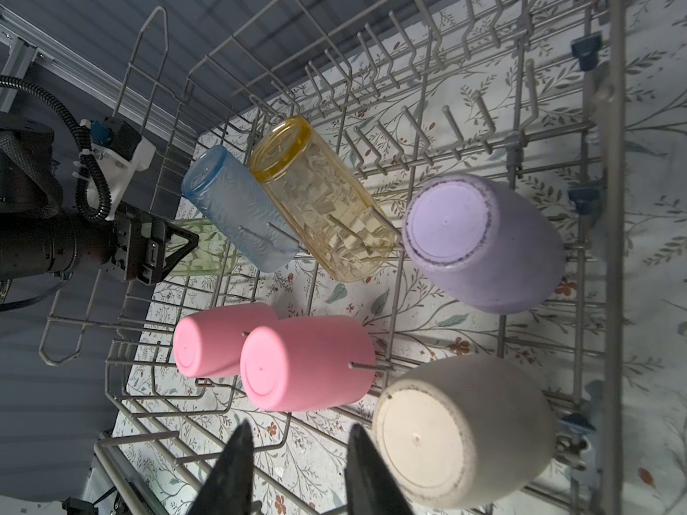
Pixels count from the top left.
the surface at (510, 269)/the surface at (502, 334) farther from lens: the surface at (502, 334)
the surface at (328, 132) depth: 50 centimetres
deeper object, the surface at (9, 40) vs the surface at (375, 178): the surface at (9, 40)
